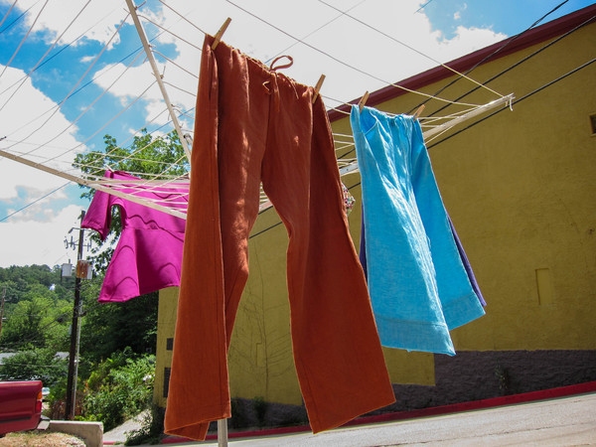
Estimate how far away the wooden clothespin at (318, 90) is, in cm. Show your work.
Edges: (324, 74), (312, 103)
Real size ≈ 15.9 cm
Size in pixels = √((324 − 312)² + (103 − 74)²) = 31 px
Focal length ≈ 440 px
Distance = focal length × real size / size in pixels = 440 × 15.9 / 31 = 225.7 cm
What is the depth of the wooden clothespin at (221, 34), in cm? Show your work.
Edges: (229, 17), (211, 48)
Real size ≈ 15.0 cm
Size in pixels = √((229 − 211)² + (48 − 17)²) = 36 px
Distance = focal length × real size / size in pixels = 440 × 15.0 / 36 = 183.3 cm
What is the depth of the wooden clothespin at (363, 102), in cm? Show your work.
Edges: (368, 91), (359, 110)
Real size ≈ 12.6 cm
Size in pixels = √((368 − 359)² + (110 − 91)²) = 21 px
Distance = focal length × real size / size in pixels = 440 × 12.6 / 21 = 264.0 cm
